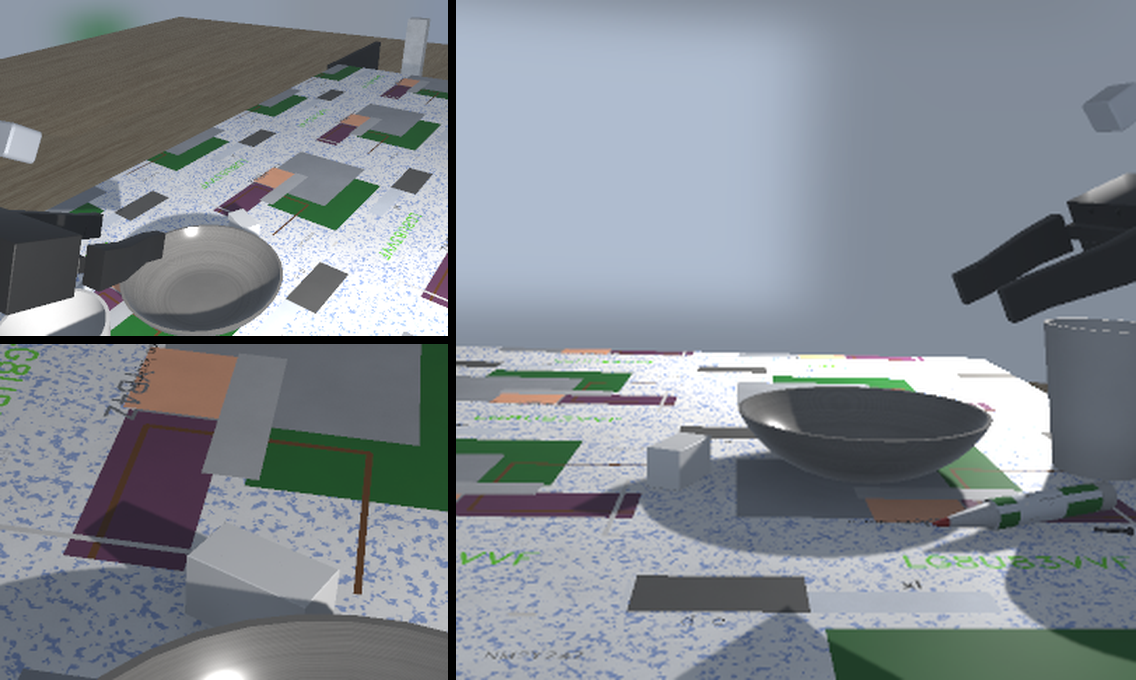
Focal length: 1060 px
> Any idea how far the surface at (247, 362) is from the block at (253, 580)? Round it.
It comes to 8 inches.
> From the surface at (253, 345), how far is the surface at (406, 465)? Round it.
Approximately 5 inches.
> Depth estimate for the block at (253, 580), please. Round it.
Around 13 inches.
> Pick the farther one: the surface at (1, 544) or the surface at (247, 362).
The surface at (247, 362) sits farther back.
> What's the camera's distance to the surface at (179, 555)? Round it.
I'd estimate 15 inches.
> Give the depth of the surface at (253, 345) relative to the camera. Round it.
I'd estimate 20 inches.
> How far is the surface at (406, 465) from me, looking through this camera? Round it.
It's roughly 17 inches from the lens.
